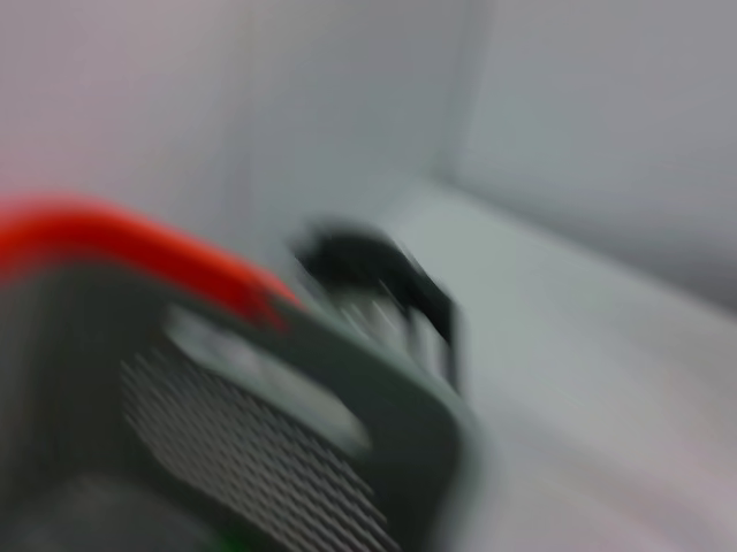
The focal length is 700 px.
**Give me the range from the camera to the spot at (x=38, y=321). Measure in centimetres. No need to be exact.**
37

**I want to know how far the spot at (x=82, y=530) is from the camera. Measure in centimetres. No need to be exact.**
42

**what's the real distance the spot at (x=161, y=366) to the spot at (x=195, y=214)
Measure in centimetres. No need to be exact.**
13

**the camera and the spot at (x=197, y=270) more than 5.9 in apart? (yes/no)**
Yes.

